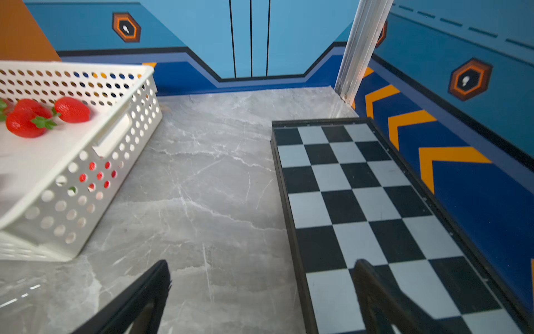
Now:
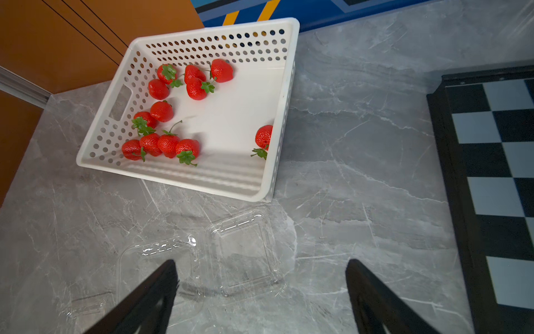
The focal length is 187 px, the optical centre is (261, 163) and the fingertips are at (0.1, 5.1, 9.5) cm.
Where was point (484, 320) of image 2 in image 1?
out of view
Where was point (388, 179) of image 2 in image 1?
[234, 213]
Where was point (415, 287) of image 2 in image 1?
out of view
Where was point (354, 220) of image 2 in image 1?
[189, 267]
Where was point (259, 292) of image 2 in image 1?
out of view
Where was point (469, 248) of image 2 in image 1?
[299, 274]
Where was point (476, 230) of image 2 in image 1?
[297, 248]
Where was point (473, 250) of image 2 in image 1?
[301, 274]
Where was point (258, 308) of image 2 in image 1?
out of view
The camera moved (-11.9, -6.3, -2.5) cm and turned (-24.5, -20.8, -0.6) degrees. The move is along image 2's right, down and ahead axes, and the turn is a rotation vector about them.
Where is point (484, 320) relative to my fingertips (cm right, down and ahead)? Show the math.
Match in image 1: out of view, so can't triangulate
Depth by eye ≈ 17.7 cm
Right of the camera ≈ 21.1 cm
Down from the camera ≈ 13.9 cm
Offset = (right, down, depth) − fingertips = (21.1, 13.9, 17.7) − (0.1, 5.1, 9.5) = (21.0, 8.8, 8.2) cm
Between the fingers? no
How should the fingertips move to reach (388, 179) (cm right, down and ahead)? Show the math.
Match in image 1: (234, 213)
Lens distortion: small
With the camera's turn undone = (234, 213) rotated by (24.5, 20.8, 0.6) degrees = (304, 131)
Parallax in x = 304 − 388 = -84 px
Pixels from centre = 304 − 261 = 43 px
Depth = (focal length × move right − pixels from centre × move ahead) ÷ parallax = (187 × (-11.9) − 43 × (-2.5)) ÷ (-84) = (-2225.3 − (-107.5)) ÷ (-84) = -2117.8 ÷ (-84) = 25.2 cm
Right of the camera ≈ 17.2 cm
Down from the camera ≈ 2.0 cm
Offset = (right, down, depth) − fingertips = (17.2, 2.0, 25.2) − (0.1, 5.1, 9.5) = (17.1, -3.1, 15.7) cm
Between the fingers? no
